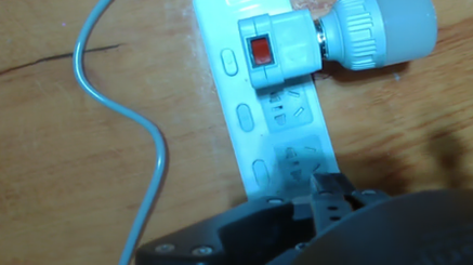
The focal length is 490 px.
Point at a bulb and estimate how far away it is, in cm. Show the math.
Pixel: (377, 27)
Opposite edges: (317, 38), (435, 19)
Apparent size = √((435 − 317)² + (38 − 19)²) = 120 px
Physical size ≈ 7.2 cm
Distance from the camera = focal length × physical size ÷ apparent size = 490 × 7.2 ÷ 120 = 29.4 cm
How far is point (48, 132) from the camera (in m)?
0.393
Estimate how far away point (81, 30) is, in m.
0.393
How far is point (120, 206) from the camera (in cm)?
38.9
